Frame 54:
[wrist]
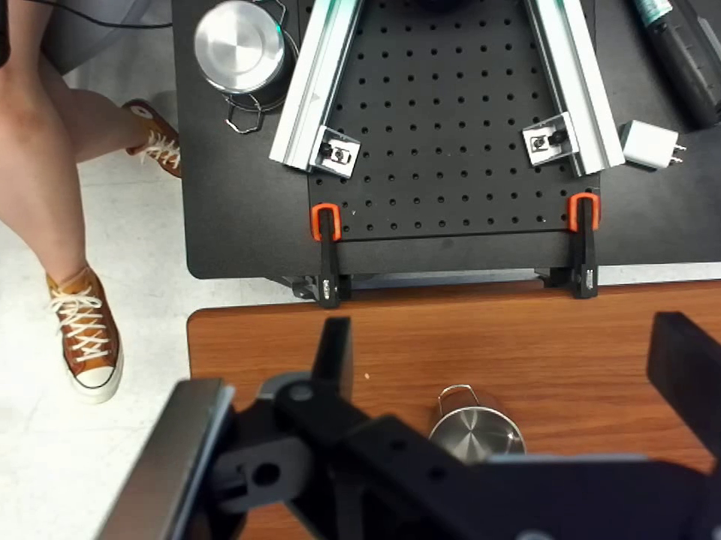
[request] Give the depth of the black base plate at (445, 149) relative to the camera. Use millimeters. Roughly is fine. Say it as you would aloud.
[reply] Five hundred seventy-five millimetres
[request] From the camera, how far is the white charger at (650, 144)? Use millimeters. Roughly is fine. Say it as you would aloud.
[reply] Five hundred forty millimetres
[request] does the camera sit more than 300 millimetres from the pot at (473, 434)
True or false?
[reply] True
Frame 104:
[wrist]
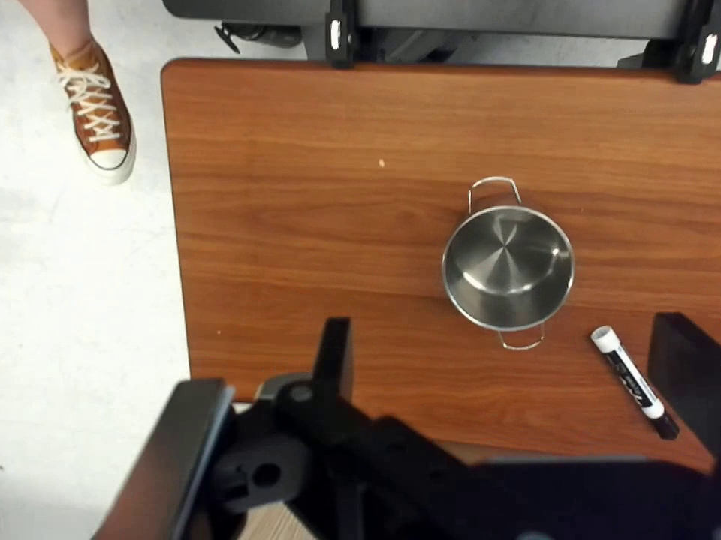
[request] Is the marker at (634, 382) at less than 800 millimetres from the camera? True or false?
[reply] True
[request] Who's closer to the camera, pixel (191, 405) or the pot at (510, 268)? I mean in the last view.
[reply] Pixel (191, 405)
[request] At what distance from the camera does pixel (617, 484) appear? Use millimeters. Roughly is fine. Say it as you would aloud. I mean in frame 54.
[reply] Eighty-six millimetres
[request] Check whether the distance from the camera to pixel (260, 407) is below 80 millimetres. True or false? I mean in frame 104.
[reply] False
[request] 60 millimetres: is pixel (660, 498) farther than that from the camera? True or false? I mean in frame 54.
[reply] True
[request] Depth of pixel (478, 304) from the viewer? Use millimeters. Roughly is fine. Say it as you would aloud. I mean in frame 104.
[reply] Four hundred forty-eight millimetres
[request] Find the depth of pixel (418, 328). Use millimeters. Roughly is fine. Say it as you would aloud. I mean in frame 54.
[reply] Five hundred ninety-one millimetres
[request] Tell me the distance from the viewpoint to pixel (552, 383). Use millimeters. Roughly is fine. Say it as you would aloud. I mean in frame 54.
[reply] Five hundred seventy-one millimetres
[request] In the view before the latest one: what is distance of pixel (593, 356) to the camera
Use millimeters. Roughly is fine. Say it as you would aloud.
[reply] Five hundred sixty-three millimetres
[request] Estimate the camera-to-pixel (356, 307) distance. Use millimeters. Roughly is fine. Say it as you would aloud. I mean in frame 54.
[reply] Six hundred one millimetres
